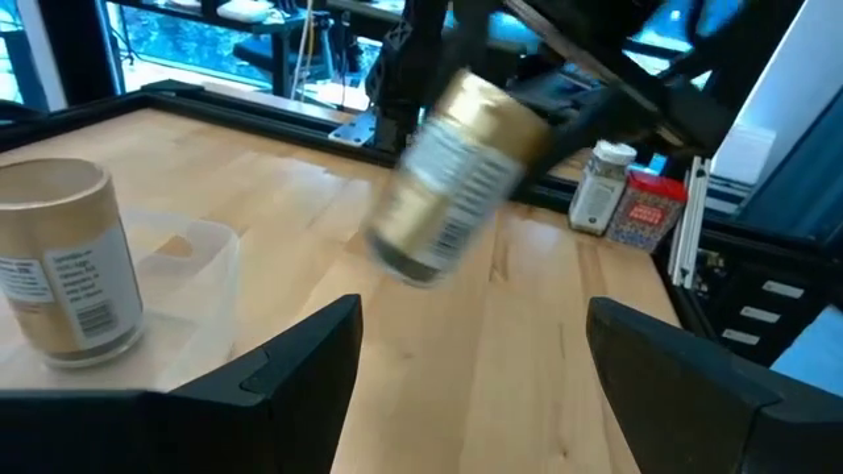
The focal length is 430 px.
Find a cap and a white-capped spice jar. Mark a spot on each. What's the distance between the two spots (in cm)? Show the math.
Cap: pixel (613, 157), depth ≈ 47.1 cm
White-capped spice jar: pixel (601, 186), depth ≈ 48.9 cm
Gap in the image plane ≈ 3.1 cm
Depth gap = 48.9 - 47.1 = 1.8 cm
Distance = √(gap in the image plane² + depth gap²) = √(3.1² + 1.8²) = 3.6 cm
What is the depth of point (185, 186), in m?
0.455
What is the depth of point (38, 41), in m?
1.074
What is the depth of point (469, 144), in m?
0.207
